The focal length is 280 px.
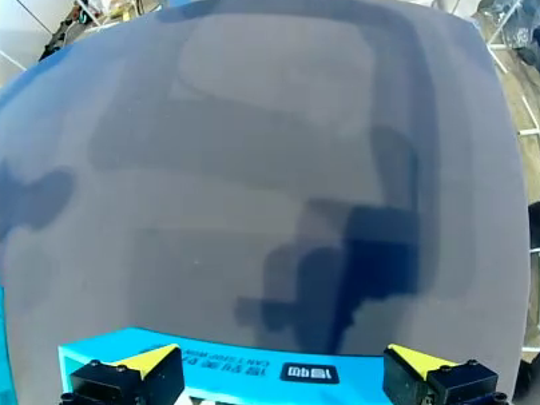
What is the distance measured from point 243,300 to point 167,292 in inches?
4.21

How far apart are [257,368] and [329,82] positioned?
0.391m

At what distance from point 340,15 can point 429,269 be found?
45.9 cm

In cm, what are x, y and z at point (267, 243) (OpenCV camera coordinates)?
(-0.3, 5.1, 34.6)

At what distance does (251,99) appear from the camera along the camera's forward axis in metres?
0.402

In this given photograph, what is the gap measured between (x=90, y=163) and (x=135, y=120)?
0.110 m

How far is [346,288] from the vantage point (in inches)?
12.61

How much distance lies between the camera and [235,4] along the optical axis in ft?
1.546

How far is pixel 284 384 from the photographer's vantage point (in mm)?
210

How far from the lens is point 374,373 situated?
0.234 meters

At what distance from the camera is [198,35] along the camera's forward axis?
459 millimetres

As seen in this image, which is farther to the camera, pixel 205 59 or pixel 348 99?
pixel 205 59

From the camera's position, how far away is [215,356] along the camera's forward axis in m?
0.273

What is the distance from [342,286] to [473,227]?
8.12 inches

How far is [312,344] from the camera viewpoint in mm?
308

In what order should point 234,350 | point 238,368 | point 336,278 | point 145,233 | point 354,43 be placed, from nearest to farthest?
point 238,368
point 234,350
point 336,278
point 145,233
point 354,43

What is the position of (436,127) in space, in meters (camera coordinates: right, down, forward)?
(0.242, -0.119, 0.357)

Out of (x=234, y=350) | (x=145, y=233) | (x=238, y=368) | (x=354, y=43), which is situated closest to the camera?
(x=238, y=368)

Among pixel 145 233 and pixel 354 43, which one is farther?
pixel 354 43

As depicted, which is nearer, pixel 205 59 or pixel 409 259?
pixel 409 259

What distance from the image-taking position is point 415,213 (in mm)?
332

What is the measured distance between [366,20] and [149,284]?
1.868 feet

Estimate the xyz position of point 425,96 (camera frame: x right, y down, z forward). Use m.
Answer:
(0.236, -0.174, 0.372)
